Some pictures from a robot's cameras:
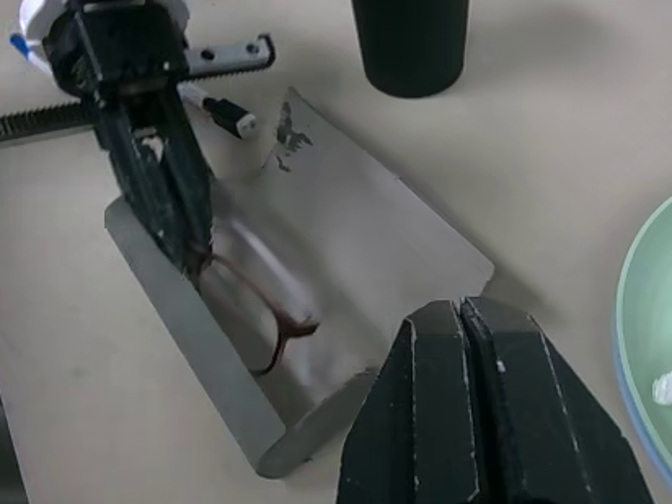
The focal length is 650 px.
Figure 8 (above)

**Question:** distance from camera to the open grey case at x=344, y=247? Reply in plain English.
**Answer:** That's 31 centimetres.

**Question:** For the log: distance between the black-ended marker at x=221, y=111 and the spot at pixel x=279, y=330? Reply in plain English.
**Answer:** I'd say 15 centimetres.

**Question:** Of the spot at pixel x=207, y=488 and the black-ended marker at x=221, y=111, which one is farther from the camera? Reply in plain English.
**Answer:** The black-ended marker at x=221, y=111, it's more distant.

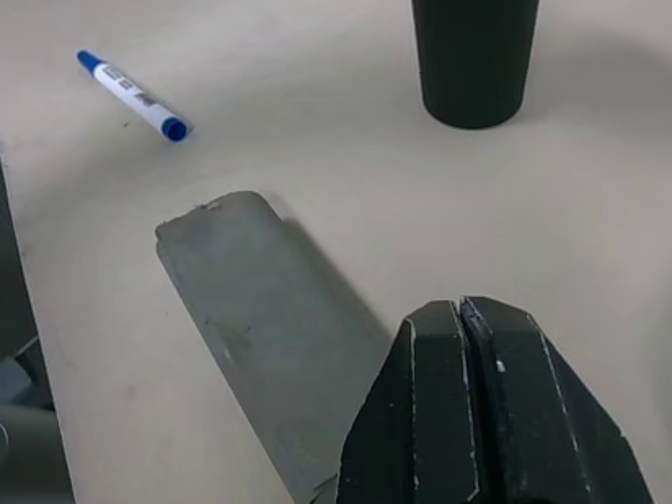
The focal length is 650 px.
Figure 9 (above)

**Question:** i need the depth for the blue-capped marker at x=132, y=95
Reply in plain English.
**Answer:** The depth is 42 centimetres.

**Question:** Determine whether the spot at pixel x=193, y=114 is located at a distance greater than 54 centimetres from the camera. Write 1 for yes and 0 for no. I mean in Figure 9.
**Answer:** 0

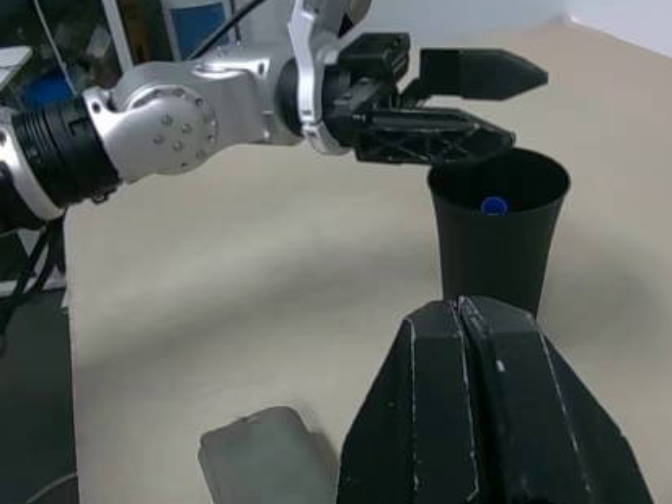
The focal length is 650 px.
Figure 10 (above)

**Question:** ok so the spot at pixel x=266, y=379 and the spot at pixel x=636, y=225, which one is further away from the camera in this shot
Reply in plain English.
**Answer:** The spot at pixel x=636, y=225, by depth.

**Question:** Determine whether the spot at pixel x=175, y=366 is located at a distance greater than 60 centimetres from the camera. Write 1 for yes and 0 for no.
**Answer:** 0

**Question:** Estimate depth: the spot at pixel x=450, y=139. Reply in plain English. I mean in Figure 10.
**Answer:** Estimated at 32 centimetres.

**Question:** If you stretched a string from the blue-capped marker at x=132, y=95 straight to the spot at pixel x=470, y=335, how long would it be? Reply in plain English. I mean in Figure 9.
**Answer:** Just about 38 centimetres.

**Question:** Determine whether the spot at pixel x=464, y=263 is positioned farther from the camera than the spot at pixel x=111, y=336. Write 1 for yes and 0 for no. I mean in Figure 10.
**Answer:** 0

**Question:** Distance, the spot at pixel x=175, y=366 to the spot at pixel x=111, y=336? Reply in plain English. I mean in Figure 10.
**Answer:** 6 centimetres or so.

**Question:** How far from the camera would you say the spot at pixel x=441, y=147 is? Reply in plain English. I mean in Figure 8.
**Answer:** Roughly 34 centimetres.

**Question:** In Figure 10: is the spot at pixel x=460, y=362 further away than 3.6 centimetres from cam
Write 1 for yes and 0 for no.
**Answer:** 1

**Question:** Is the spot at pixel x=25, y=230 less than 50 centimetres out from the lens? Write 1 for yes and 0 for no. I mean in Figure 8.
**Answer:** 1

